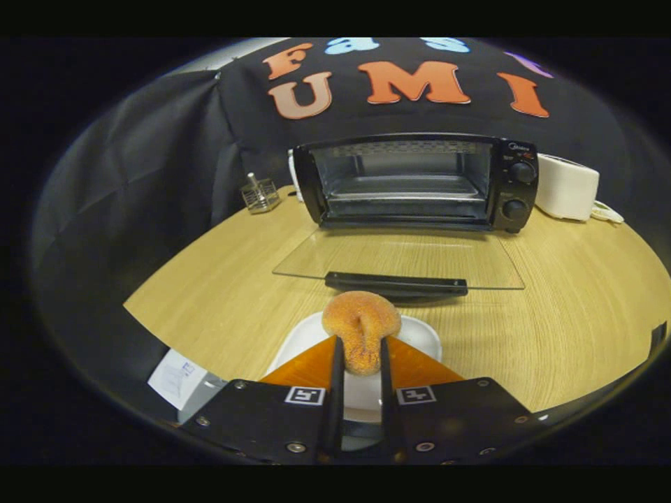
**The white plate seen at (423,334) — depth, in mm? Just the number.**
168

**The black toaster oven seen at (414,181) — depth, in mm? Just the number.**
397

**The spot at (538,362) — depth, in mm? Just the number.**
120

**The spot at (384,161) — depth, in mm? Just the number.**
495

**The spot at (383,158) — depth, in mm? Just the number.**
488

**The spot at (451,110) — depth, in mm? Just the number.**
518

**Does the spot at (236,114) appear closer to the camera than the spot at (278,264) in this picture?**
no

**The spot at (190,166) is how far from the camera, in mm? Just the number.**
825

